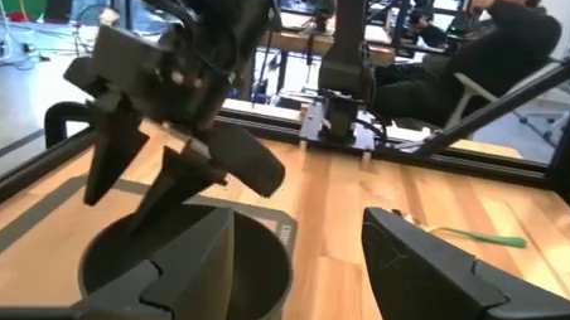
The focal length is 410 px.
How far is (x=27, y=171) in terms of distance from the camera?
1.596ft

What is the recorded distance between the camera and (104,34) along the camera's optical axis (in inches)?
9.43

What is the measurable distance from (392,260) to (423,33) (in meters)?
2.440

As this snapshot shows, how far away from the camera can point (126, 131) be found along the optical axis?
1.026 feet

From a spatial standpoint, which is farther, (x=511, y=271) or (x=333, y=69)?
(x=333, y=69)

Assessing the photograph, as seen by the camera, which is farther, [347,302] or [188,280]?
[347,302]

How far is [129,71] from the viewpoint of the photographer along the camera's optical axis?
0.241 m

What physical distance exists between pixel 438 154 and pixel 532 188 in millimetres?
153

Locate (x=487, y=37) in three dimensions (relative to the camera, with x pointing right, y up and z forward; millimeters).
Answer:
(909, 554, 1876)

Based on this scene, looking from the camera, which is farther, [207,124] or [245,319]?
[245,319]

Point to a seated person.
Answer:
(496, 33)

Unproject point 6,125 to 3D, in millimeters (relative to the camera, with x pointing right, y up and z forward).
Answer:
(-1855, 230, 2607)

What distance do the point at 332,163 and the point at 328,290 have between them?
0.297m

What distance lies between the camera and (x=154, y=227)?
1.004 ft

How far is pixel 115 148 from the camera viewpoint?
1.023 feet

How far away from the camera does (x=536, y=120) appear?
3.546 m

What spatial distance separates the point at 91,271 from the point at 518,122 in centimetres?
400.4

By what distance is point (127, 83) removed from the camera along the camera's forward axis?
0.243 m
